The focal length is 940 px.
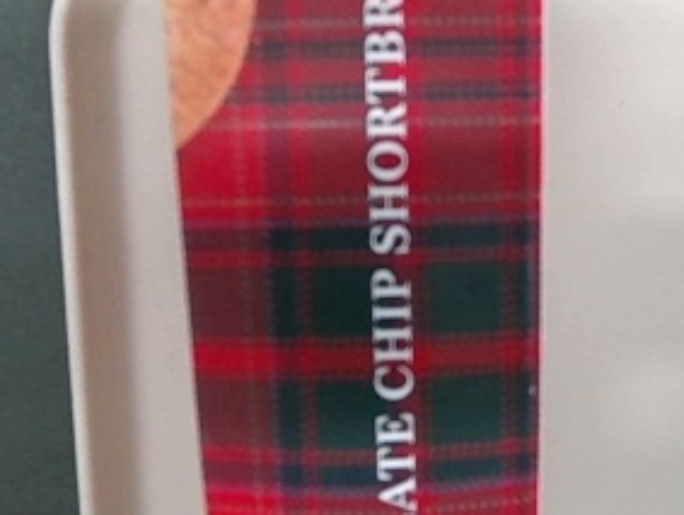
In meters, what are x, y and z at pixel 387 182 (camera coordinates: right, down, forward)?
(0.005, -0.008, 0.102)

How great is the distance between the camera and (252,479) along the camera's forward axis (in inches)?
4.36

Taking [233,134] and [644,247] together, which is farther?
[644,247]

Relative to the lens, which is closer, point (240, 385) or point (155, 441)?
point (240, 385)

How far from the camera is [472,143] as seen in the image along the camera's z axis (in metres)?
0.101

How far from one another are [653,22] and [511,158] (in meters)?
0.105

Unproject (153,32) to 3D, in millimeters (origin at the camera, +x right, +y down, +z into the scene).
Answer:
(-38, -46, 196)

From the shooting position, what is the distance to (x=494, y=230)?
4.06 inches

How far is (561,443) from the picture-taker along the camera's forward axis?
0.685ft

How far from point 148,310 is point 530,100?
0.413 ft

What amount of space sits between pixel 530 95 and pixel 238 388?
0.046 m

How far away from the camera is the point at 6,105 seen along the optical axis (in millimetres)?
202

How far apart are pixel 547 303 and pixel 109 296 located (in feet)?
0.304

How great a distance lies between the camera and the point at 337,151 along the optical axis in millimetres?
102

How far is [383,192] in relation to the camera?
103mm

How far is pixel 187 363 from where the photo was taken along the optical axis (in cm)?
20.9

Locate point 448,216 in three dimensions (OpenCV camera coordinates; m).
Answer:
(0.012, -0.005, 0.103)

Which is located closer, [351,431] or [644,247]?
[351,431]

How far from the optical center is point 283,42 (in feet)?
0.327

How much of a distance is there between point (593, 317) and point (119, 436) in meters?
0.106

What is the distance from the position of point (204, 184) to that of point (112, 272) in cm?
10.3
